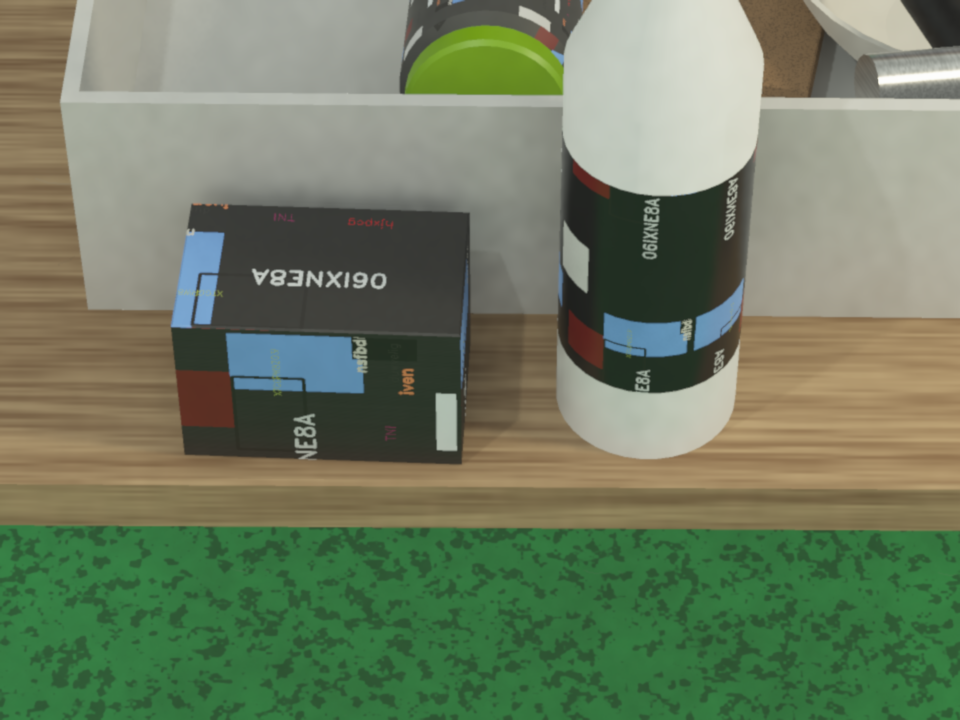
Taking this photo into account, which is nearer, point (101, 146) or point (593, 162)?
point (593, 162)

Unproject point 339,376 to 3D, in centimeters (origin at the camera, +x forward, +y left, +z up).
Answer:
(122.5, 5.7, -0.7)

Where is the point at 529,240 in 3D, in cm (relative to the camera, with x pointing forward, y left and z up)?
(129.0, -2.1, 5.1)

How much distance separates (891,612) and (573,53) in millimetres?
1244

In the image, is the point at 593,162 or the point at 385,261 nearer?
the point at 593,162

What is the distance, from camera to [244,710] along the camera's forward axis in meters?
2.256

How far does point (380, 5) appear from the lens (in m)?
1.462

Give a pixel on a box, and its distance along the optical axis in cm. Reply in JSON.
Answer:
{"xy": [323, 333], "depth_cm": 120.7}

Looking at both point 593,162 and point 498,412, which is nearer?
point 593,162

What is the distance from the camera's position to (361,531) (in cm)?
237.6

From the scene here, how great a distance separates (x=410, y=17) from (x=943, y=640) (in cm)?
111.0

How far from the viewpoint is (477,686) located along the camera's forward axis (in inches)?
89.40

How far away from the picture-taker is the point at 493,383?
1.293m

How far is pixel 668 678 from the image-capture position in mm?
2276

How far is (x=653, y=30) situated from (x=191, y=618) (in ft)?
4.182

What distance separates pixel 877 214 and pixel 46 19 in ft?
1.414

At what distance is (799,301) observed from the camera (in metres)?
1.314

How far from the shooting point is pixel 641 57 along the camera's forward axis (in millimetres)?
1120
